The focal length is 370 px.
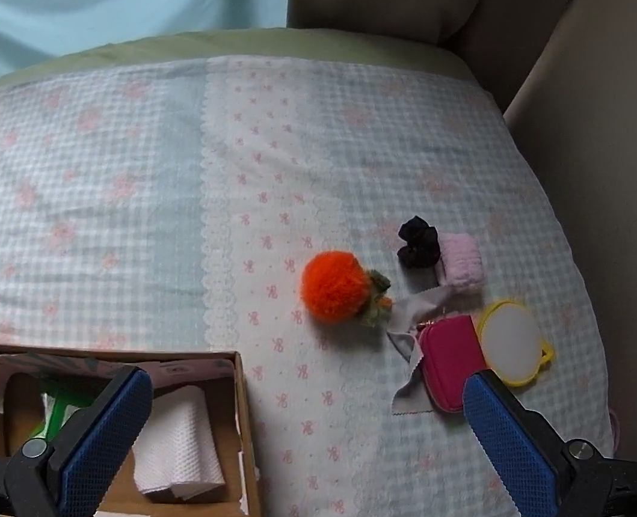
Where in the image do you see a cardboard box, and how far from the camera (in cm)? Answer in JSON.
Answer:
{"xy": [249, 457], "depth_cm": 25.5}

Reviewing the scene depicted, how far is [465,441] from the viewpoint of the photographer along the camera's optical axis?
0.362 m

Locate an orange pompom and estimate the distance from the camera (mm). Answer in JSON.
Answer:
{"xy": [331, 285], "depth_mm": 364}

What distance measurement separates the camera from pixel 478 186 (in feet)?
1.720

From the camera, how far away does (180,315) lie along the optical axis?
391 mm

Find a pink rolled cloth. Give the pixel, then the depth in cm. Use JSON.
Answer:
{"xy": [460, 261], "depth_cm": 41.5}

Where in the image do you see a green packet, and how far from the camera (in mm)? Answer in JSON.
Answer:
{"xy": [54, 415], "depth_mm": 280}

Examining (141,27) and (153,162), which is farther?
(141,27)

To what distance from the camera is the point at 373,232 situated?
46.5 cm

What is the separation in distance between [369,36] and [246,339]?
640 millimetres

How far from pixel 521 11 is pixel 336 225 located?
637 mm

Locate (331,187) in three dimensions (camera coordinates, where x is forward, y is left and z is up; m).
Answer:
(0.483, -0.018, 0.094)

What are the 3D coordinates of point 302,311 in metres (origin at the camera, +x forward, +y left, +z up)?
(0.411, 0.018, -0.059)

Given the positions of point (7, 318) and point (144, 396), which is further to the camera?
point (7, 318)

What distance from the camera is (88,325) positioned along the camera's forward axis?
36.6 centimetres

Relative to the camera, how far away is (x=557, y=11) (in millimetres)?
528

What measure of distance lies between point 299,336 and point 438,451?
0.675 ft

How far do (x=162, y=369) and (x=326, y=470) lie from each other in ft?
0.641

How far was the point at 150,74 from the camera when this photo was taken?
0.532 metres

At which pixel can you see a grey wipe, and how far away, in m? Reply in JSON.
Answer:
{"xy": [409, 330], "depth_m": 0.413}

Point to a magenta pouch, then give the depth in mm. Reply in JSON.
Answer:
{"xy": [451, 370], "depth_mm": 364}

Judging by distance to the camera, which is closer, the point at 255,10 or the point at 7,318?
the point at 7,318

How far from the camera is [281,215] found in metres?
0.454
